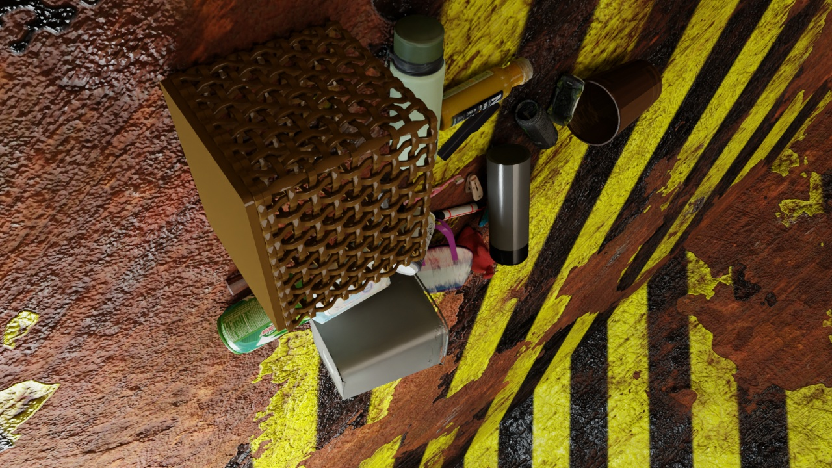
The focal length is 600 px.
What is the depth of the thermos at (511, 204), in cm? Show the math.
Edge pixels: (507, 143), (507, 265)
Real size parallel to the image plane ≈ 24.3 cm
Apparent size = 265 − 143 = 122 px
Depth = focal length × real size / apparent size = 600 × 24.3 / 122 = 119.5 cm
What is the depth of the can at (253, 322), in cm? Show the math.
Edge pixels: (217, 321), (287, 332)
Real size parallel to the image plane ≈ 11.6 cm
Apparent size = √((287 − 217)² + (332 − 321)²) = 71 px
Depth = focal length × real size / apparent size = 600 × 11.6 / 71 = 98.0 cm
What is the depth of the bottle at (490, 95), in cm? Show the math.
Edge pixels: (441, 114), (532, 66)
Real size parallel to the image plane ≈ 16.5 cm
Apparent size = √((532 − 441)² + (114 − 66)²) = 103 px
Depth = focal length × real size / apparent size = 600 × 16.5 / 103 = 96.1 cm
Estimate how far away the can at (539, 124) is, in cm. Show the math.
Edge pixels: (518, 103), (553, 145)
Real size parallel to the image plane ≈ 10.4 cm
Apparent size = √((553 − 518)² + (145 − 103)²) = 55 px
Depth = focal length × real size / apparent size = 600 × 10.4 / 55 = 113.5 cm
